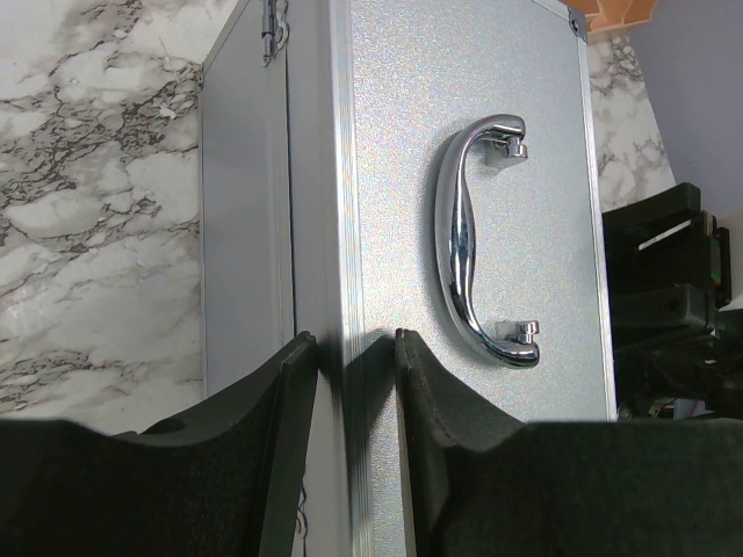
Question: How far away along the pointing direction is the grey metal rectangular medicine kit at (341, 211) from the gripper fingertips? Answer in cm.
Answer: 2.4

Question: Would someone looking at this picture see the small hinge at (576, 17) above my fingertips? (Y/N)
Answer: Y.

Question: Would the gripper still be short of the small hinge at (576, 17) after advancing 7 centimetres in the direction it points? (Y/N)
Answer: Y.

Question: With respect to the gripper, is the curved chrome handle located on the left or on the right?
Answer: right

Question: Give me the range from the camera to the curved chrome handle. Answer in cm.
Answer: 16.7

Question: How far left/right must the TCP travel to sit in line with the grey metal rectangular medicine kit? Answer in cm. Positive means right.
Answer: -0.3

